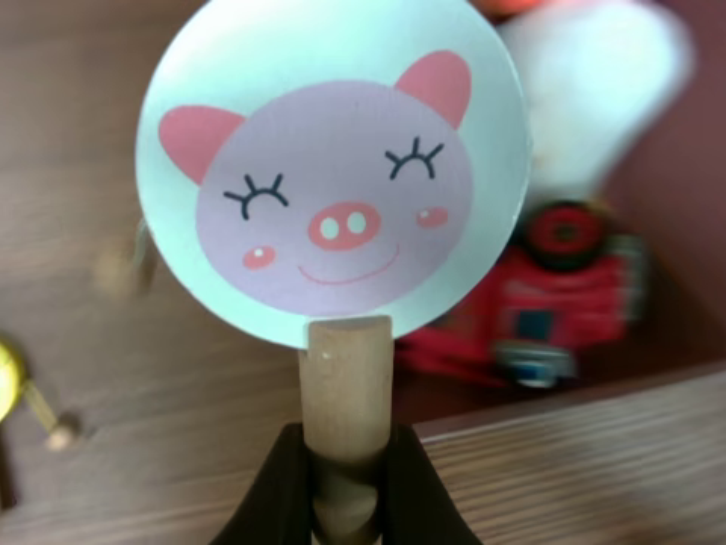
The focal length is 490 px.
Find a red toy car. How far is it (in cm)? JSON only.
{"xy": [554, 303], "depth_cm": 19.6}
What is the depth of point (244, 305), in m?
0.072
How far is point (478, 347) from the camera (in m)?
0.208
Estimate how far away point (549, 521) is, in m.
0.320
